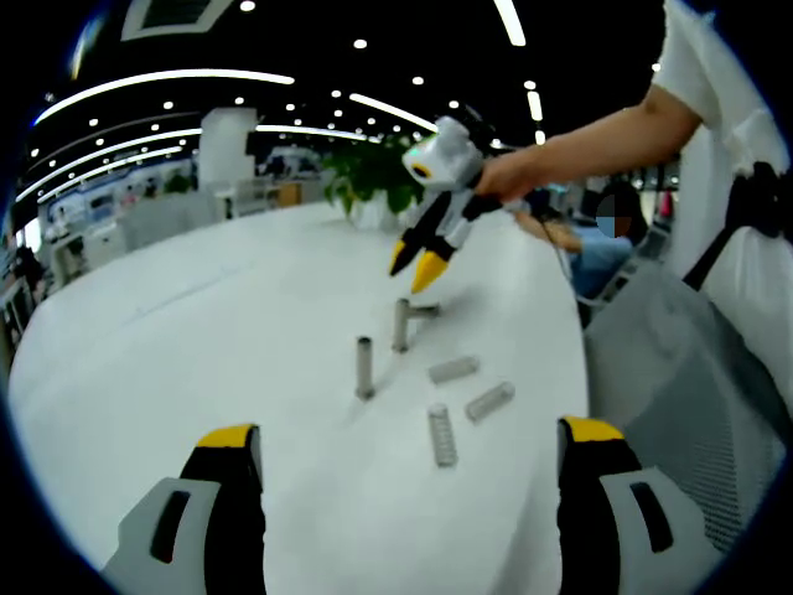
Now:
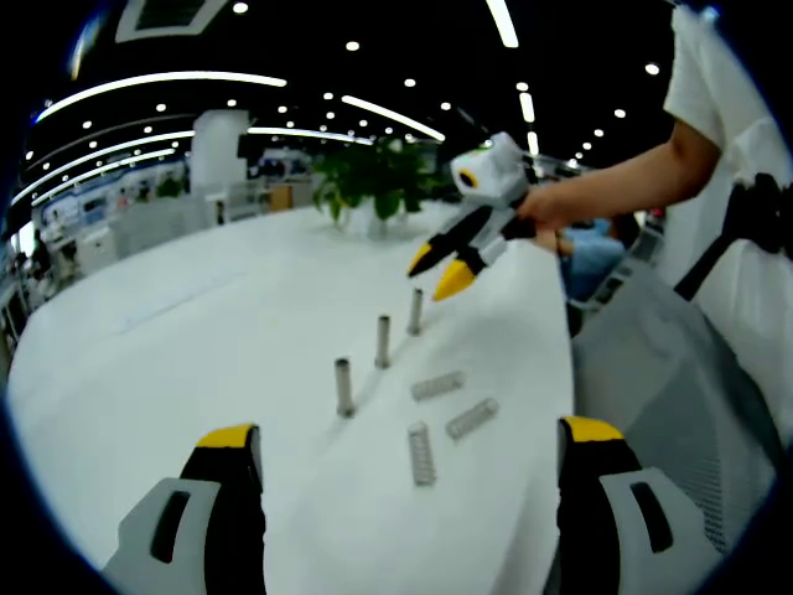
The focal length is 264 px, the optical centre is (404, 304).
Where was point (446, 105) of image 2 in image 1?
[454, 104]
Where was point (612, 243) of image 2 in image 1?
[620, 241]
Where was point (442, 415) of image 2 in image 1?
[461, 398]
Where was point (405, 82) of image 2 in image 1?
[413, 80]
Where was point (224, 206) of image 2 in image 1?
[233, 202]
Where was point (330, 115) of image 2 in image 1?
[338, 113]
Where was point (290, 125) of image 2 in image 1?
[298, 123]
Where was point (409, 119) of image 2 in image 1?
[417, 117]
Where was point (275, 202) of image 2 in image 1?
[283, 198]
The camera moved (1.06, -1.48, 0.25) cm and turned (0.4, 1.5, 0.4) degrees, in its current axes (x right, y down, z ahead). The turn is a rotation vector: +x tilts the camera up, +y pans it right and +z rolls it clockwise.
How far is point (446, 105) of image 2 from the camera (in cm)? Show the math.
Match in image 1: (454, 104)
Lens distortion: too large to triangulate
Estimated depth ≈ 408.3 cm
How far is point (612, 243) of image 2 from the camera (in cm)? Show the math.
Match in image 1: (620, 241)
Lens distortion: too large to triangulate
Estimated depth ≈ 78.9 cm
